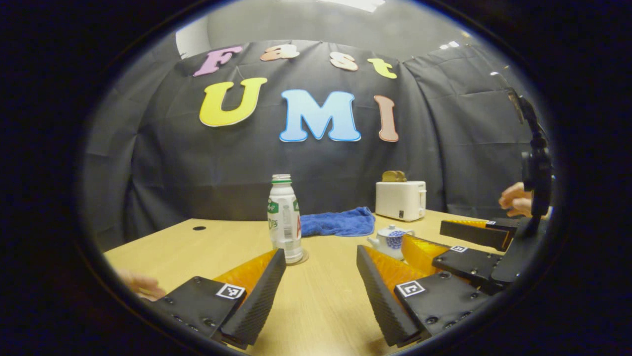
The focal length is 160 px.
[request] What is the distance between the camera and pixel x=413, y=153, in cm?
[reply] Its depth is about 83.3 centimeters.
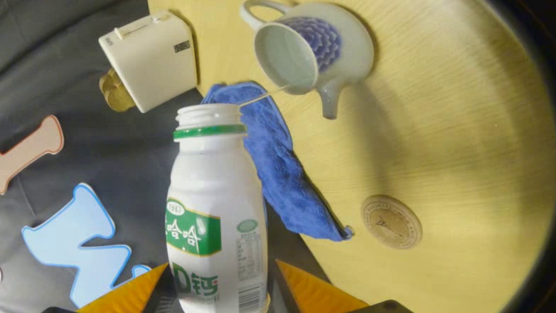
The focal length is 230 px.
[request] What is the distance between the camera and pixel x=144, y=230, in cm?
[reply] Its depth is about 48.4 centimeters.
